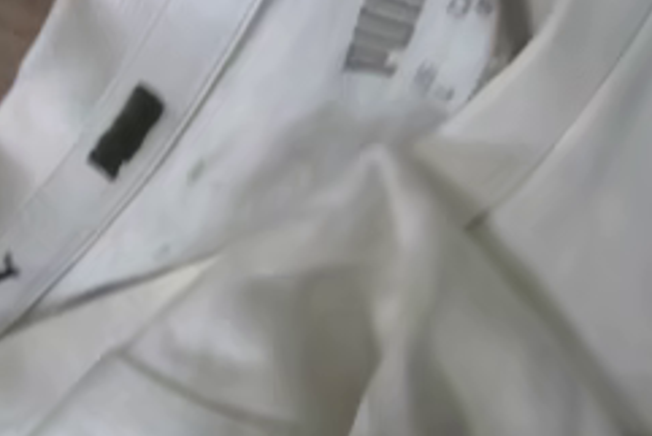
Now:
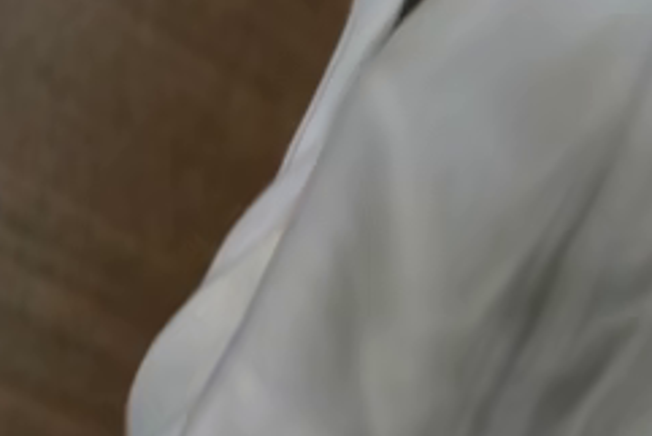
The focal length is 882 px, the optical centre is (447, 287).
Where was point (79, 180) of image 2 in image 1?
out of view
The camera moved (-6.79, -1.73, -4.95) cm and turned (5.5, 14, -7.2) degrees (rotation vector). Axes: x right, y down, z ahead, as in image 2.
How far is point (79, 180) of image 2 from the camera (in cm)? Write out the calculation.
Match in image 1: out of view, so can't triangulate
Depth by eye ≈ 14.1 cm
